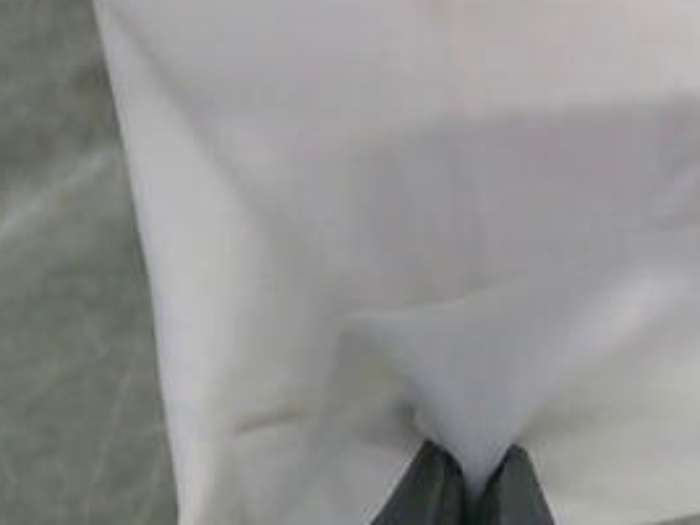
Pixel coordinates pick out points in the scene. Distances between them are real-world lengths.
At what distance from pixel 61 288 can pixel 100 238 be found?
0.046 ft

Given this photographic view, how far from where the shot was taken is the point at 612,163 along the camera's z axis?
0.28 meters

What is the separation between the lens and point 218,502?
0.885ft

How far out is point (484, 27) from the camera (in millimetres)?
256

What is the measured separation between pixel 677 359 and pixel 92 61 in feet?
0.45

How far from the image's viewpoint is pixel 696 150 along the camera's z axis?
11.31 inches

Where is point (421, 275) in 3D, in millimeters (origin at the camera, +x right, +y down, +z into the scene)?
(19, 4, 269)

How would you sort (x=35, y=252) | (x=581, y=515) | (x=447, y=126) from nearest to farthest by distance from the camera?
(x=581, y=515) → (x=35, y=252) → (x=447, y=126)

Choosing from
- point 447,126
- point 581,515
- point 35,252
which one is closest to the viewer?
point 581,515

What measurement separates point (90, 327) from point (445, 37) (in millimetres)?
108

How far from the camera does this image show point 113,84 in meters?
0.23

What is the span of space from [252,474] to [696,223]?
0.472ft

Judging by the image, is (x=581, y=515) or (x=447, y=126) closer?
(x=581, y=515)

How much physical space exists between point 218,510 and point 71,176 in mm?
95

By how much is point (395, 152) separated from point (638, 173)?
0.07 metres

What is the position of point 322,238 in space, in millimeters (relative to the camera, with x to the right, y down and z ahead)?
(-6, -5, 257)

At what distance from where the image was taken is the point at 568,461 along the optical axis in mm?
148

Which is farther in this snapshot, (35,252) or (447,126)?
(447,126)

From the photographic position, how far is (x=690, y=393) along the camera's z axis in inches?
5.90

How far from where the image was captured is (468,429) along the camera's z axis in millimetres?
135

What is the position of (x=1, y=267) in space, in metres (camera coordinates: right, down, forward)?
(-0.073, 0.002, 0.233)

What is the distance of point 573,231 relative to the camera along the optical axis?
28.2cm

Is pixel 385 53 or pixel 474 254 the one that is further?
pixel 474 254
